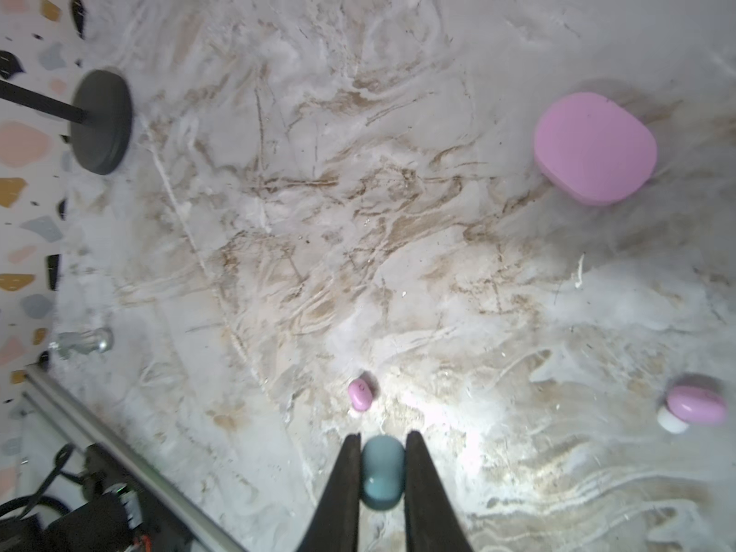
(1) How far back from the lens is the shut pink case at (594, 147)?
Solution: 0.152 metres
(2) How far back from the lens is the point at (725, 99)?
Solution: 0.145 metres
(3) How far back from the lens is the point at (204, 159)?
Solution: 0.323 metres
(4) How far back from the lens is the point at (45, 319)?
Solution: 0.526 metres
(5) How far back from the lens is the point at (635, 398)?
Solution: 0.163 metres
